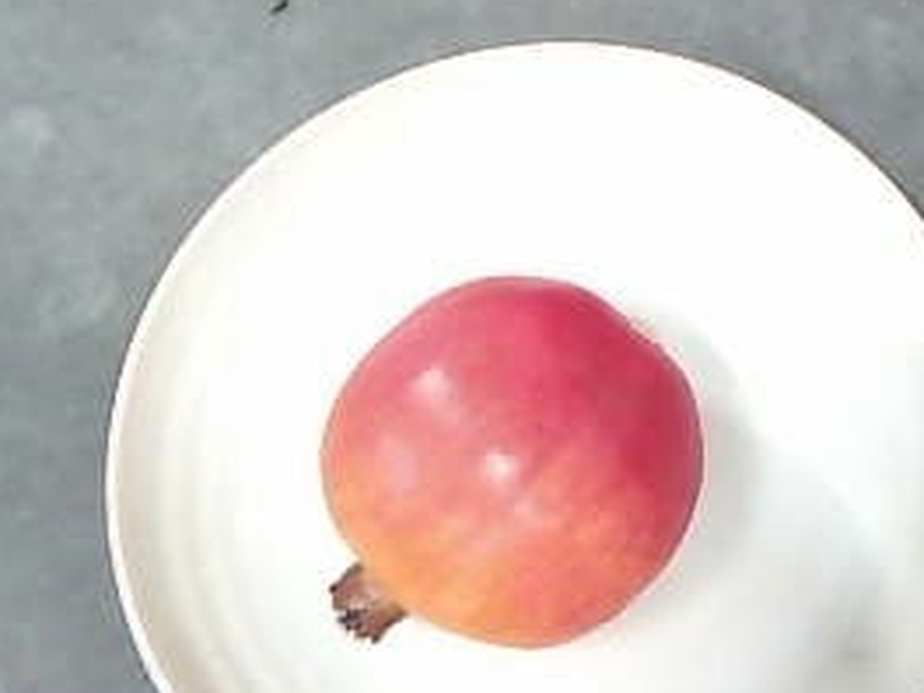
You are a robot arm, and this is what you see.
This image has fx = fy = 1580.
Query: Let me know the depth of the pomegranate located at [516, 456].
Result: 30.6 cm
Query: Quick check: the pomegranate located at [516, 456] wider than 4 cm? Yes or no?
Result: Yes
